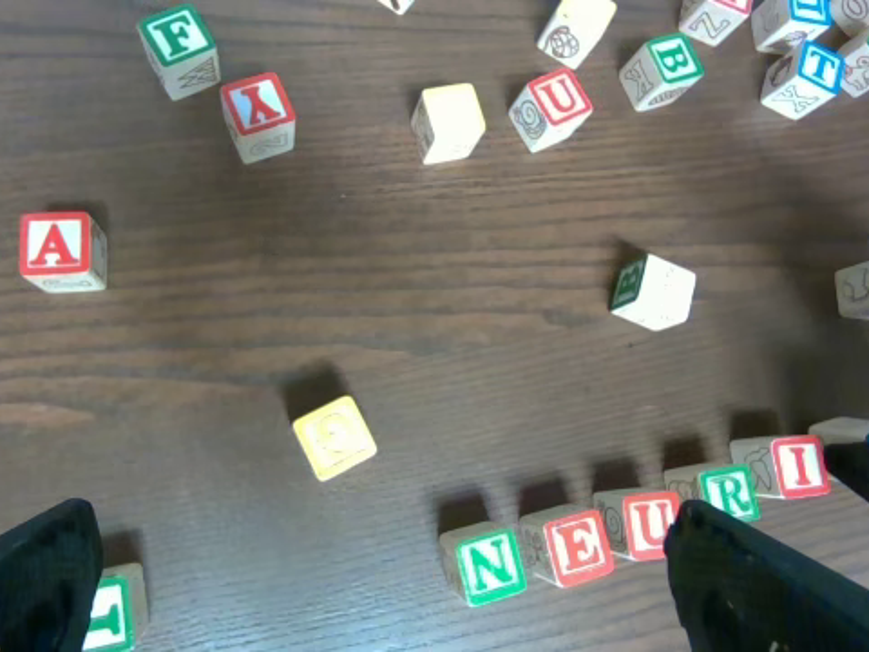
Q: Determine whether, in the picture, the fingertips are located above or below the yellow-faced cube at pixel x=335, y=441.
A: The fingertips appear below the yellow-faced cube at pixel x=335, y=441 in the picture.
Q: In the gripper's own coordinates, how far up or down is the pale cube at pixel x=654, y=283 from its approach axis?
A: The TCP, moving up or down in the tool frame to center on the pale cube at pixel x=654, y=283, needs to go 4.5 cm down.
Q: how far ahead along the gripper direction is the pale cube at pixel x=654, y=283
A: 22.2 cm.
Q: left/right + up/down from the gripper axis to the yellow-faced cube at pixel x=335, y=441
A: It's 1.9 cm to the left and 9.4 cm down.
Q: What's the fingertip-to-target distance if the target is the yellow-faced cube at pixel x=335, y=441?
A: Looks like 17.6 cm.
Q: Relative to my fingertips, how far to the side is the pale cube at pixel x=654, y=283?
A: Just about 14.8 cm to the right.
